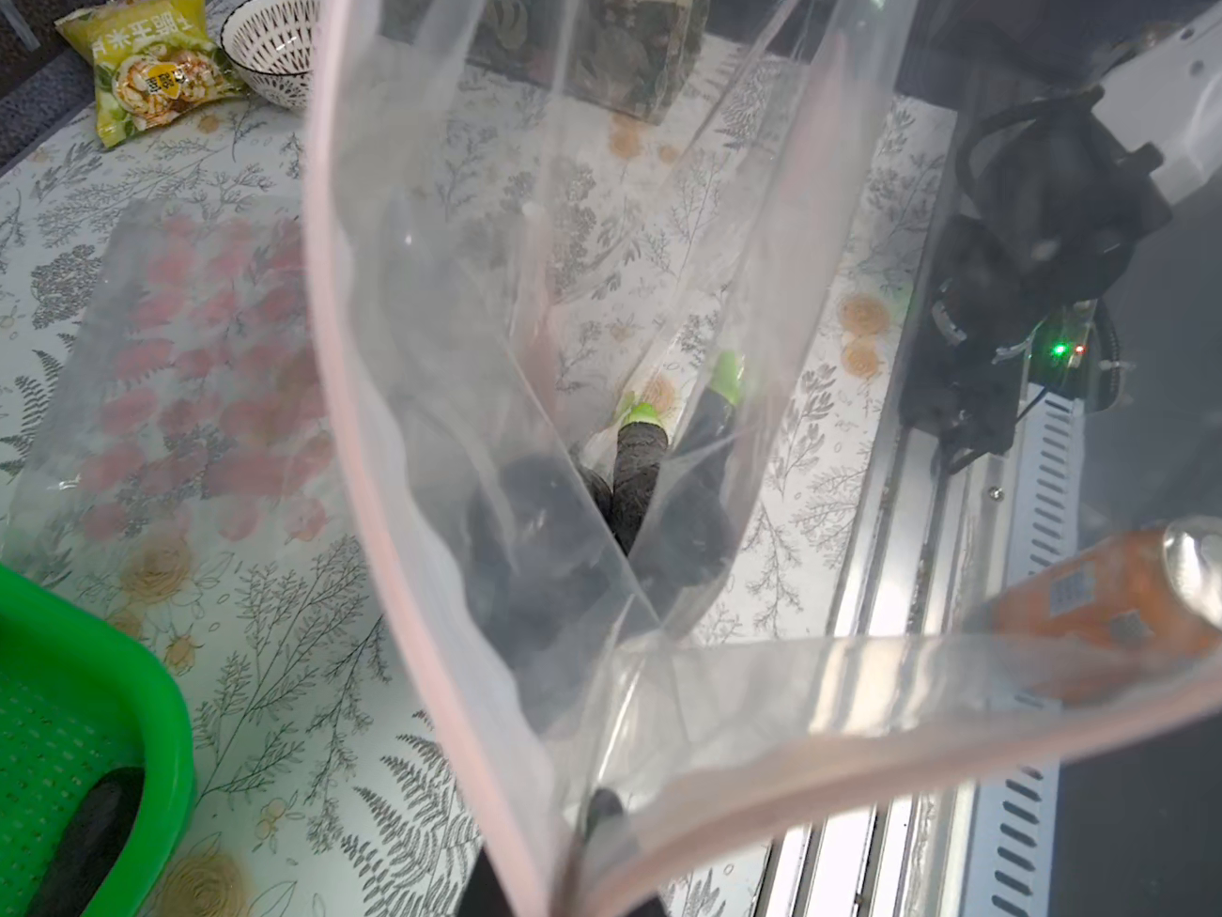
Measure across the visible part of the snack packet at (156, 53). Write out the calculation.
Actual span ~ 9.4 cm
Opposite edges: (95, 78), (208, 33)
Span in pixels = sqrt((208 - 95)**2 + (78 - 33)**2) = 122 px
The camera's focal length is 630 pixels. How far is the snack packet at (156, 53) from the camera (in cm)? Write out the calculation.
Distance from the camera = focal length * actual span / span in pixels = 630 * 9.4 / 122 = 48.5 cm
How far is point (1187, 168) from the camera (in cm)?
31.7
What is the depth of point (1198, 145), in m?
0.314
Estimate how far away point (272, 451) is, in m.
0.414
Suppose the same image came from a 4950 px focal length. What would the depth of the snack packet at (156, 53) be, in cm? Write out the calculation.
Distance from the camera = focal length * actual span / span in pixels = 4950 * 9.4 / 122 = 381.4 cm
